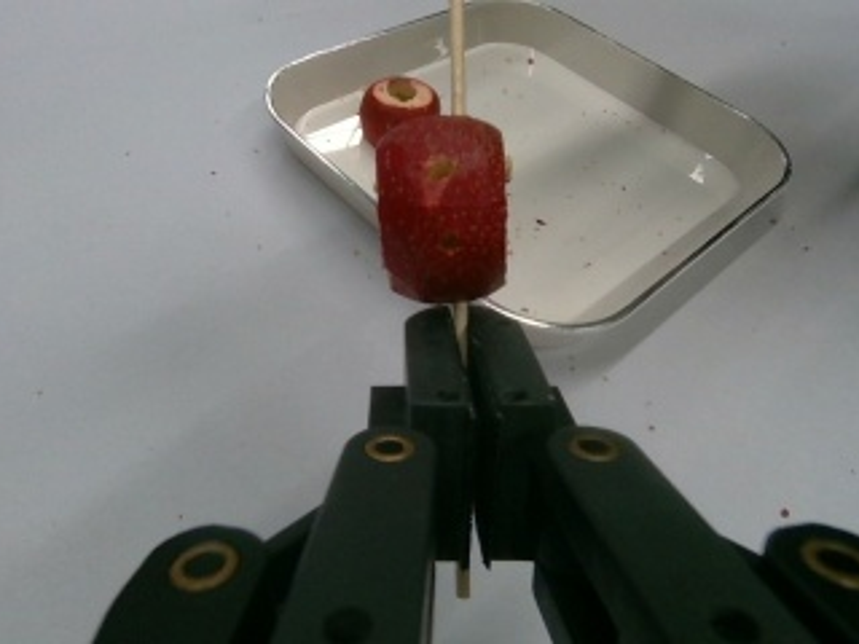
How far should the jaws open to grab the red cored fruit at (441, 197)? About 17 mm, judging by the image.
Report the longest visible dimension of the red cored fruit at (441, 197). Roughly 25 mm.
